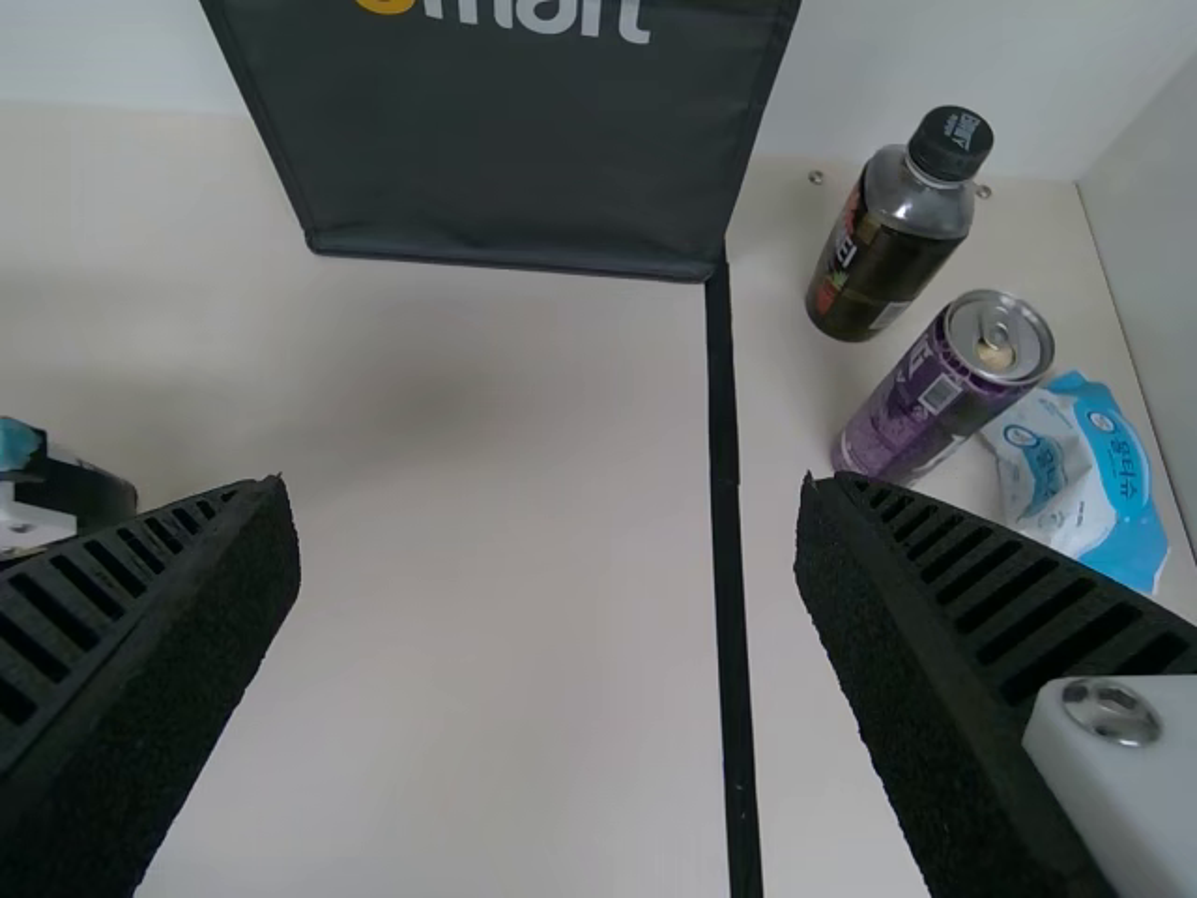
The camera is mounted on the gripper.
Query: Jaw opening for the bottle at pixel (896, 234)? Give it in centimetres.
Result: 7.0 cm
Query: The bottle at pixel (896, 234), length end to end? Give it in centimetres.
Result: 16.4 cm
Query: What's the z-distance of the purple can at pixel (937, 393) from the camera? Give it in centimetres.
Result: 36.8 cm
